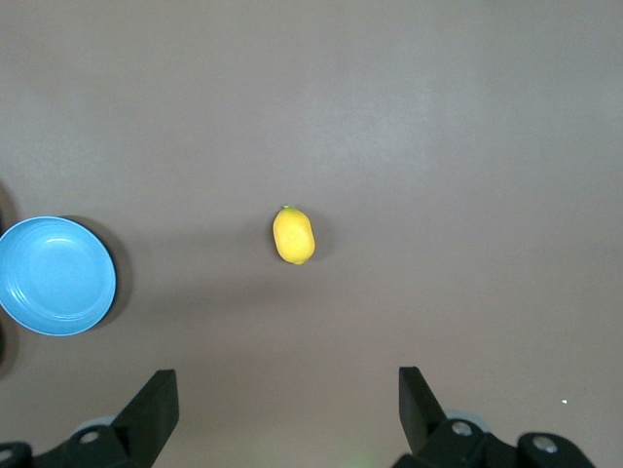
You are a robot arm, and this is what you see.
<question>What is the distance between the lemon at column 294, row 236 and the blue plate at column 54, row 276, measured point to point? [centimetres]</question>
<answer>40.8 centimetres</answer>
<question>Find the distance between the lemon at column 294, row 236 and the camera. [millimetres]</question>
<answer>547 millimetres</answer>
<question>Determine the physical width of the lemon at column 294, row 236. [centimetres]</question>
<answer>6.1 centimetres</answer>
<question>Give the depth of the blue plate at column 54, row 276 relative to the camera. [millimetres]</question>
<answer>611 millimetres</answer>
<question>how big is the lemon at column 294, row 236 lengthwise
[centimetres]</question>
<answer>9.0 centimetres</answer>
